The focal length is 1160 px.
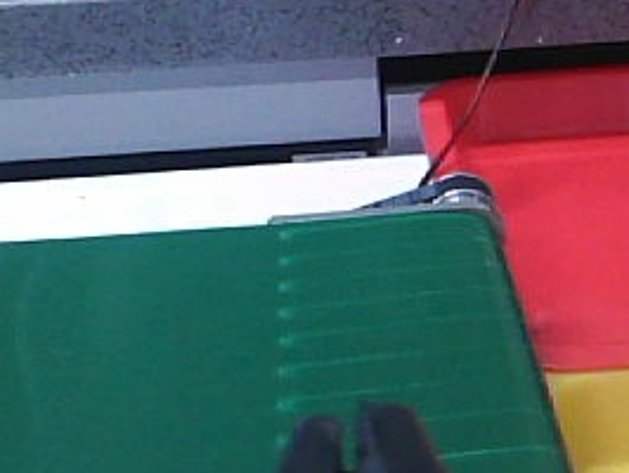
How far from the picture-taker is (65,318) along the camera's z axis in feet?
1.17

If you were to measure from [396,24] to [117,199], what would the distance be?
164 millimetres

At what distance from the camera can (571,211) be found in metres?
0.53

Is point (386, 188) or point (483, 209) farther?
point (386, 188)

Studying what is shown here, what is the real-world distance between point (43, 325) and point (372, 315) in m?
0.10

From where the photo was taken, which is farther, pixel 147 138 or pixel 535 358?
pixel 147 138

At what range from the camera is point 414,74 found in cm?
58.5

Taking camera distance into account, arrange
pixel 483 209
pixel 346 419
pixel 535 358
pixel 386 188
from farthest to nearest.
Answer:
1. pixel 386 188
2. pixel 483 209
3. pixel 535 358
4. pixel 346 419

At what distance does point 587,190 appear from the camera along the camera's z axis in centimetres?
54.7

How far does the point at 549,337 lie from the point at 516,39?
17.5cm

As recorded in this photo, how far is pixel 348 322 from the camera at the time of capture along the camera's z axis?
34.1 centimetres

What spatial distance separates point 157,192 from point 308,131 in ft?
0.27

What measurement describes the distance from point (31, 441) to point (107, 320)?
55mm

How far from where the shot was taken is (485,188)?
1.345ft

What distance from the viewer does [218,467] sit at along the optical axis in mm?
291

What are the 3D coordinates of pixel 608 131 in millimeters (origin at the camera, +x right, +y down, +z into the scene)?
(150, -54, 590)

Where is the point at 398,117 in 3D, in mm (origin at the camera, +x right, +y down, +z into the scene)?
(43, -62, 597)

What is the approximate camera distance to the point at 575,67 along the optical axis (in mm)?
583

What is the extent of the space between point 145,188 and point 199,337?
0.27m

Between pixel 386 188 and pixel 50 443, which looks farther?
pixel 386 188

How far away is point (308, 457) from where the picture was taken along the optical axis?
10.2cm

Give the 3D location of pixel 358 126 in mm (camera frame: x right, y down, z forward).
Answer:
(23, -57, 600)

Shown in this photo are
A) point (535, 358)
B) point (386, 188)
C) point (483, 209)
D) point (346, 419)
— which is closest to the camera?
point (346, 419)
